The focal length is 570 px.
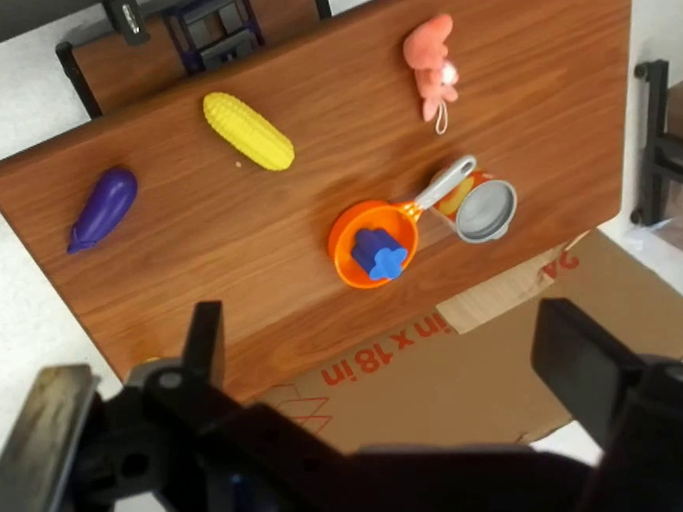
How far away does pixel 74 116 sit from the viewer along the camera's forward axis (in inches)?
42.87

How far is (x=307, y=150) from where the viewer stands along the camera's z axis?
1.677ft

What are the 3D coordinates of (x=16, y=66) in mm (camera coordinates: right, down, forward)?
(-599, -351, 1008)

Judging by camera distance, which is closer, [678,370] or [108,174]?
[678,370]

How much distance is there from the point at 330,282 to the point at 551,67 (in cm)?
29.2

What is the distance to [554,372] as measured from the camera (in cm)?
16.0

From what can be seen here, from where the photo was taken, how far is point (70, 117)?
108.5 centimetres

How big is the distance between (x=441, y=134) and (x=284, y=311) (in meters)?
0.23

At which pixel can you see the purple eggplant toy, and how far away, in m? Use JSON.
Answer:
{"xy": [106, 208], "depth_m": 0.447}

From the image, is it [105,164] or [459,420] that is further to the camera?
[459,420]

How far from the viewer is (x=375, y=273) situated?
1.728 ft

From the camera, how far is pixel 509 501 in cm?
8.9

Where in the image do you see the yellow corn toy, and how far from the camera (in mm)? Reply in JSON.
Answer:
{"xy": [248, 131], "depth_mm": 446}

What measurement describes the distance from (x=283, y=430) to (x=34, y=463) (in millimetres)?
40

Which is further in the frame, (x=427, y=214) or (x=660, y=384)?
(x=427, y=214)

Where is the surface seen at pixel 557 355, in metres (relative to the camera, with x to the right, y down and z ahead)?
(0.056, 0.026, 0.158)

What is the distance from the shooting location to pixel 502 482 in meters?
0.09

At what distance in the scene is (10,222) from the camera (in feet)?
1.45

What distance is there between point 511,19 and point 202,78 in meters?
0.27

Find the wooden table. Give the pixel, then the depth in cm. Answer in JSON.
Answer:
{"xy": [248, 243], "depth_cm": 53.9}
